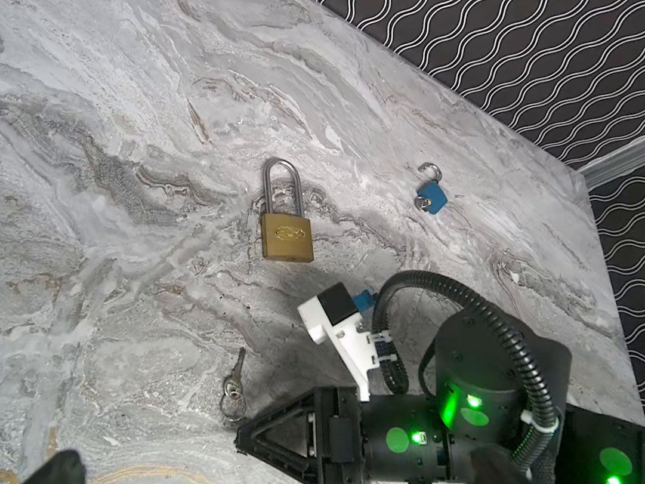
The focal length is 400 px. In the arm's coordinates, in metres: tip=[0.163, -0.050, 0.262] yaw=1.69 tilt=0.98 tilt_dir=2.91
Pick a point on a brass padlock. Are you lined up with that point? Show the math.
Brass padlock: at (286, 230)
Where the gripper would land if it went straight down: (117, 454)
Error right in the picture ≈ 0.138 m
Error up in the picture ≈ 0.199 m
Picture right, in the arm's axes = (cos(yaw), sin(yaw)) = (cos(1.69), sin(1.69)) = (-0.119, 0.993)
Picture up, in the arm's axes = (-sin(yaw), cos(yaw)) = (-0.993, -0.119)
Move = error right * picture right + error up * picture up = 0.138 * (-0.119, 0.993) + 0.199 * (-0.993, -0.119) = (-0.214, 0.113) m
Goal = tip + move = (0.163, -0.050) + (-0.214, 0.113) = (-0.051, 0.063) m
Length of the move = sqrt((-0.214)^2 + 0.113^2) = 0.242 m
Lined up (within 0.02 m)? 0.242 >= 0.02, so no
